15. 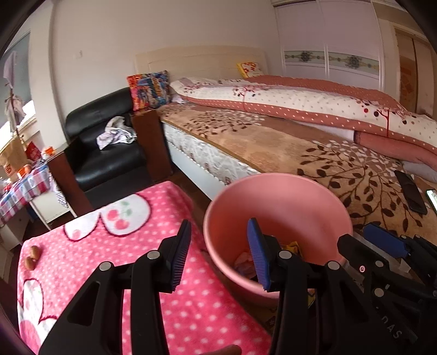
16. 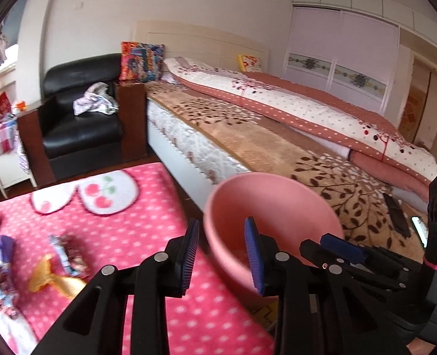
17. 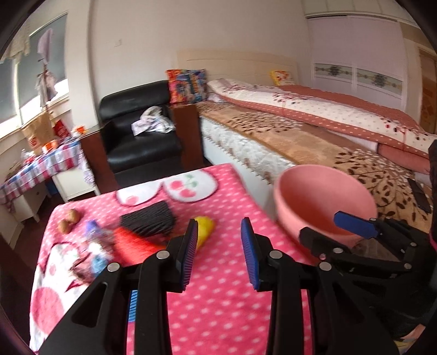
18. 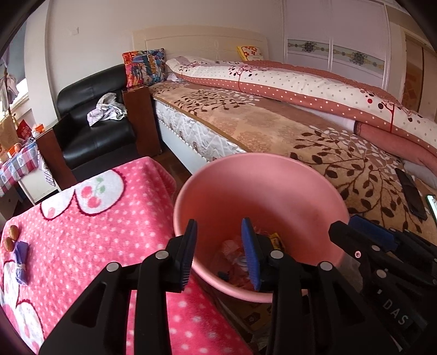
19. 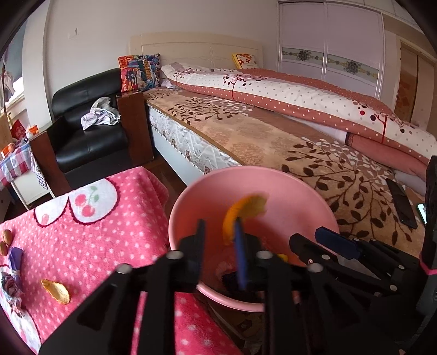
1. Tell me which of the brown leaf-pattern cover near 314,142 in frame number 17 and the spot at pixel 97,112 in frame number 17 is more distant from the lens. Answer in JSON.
{"result": "spot at pixel 97,112 in frame number 17"}
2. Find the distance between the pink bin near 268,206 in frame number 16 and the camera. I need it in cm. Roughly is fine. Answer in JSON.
{"result_cm": 36}
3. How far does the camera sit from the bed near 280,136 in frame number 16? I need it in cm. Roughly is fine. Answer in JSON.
{"result_cm": 55}
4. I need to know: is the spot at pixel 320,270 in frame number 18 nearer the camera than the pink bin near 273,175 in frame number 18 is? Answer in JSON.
{"result": true}
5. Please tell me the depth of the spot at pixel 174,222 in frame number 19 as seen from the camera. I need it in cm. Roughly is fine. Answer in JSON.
{"result_cm": 19}
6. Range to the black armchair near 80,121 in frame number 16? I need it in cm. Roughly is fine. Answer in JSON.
{"result_cm": 85}
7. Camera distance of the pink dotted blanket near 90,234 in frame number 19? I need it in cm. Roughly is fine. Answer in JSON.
{"result_cm": 20}
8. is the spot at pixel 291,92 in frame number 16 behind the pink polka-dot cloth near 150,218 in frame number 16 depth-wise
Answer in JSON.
{"result": true}
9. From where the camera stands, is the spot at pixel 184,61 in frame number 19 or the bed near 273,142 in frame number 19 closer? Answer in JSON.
{"result": "bed near 273,142 in frame number 19"}
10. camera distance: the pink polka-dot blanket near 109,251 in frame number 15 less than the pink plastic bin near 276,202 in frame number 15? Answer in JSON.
{"result": true}
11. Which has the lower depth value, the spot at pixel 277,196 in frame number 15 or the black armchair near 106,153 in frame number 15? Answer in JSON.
{"result": "spot at pixel 277,196 in frame number 15"}
